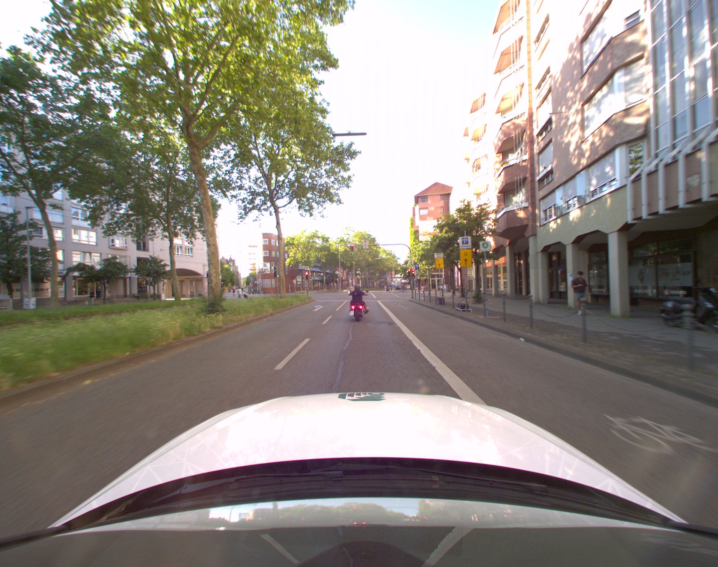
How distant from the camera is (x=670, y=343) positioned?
603 cm

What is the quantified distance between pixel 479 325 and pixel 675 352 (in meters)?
5.37

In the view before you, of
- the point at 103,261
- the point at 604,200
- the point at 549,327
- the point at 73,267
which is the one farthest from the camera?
the point at 103,261

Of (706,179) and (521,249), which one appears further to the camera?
(521,249)

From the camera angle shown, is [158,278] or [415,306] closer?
[415,306]

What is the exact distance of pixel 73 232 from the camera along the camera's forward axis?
34.2 meters

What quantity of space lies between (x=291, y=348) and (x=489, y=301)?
17.5 m

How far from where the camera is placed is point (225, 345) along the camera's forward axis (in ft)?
24.5

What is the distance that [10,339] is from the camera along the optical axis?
5393 mm

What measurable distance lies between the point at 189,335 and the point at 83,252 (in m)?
40.5

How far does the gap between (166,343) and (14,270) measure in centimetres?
3062

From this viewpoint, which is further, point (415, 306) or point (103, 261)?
point (103, 261)

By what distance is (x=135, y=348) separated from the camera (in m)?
6.22

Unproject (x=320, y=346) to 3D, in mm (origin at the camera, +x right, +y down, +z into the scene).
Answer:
(-993, 1580, 7184)

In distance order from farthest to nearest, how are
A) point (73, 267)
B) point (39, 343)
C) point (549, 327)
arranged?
point (73, 267)
point (549, 327)
point (39, 343)

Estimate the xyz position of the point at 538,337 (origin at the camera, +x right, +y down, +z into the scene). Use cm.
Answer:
(460, 138, 729)

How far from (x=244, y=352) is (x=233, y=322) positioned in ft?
15.9

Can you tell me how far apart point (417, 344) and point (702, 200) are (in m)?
7.89

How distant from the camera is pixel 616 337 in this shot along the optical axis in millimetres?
6878

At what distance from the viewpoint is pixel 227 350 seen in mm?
6871

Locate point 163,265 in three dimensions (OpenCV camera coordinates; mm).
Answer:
(-27572, -2469, 39879)

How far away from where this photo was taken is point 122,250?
3946 centimetres

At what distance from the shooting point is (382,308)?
1834 centimetres
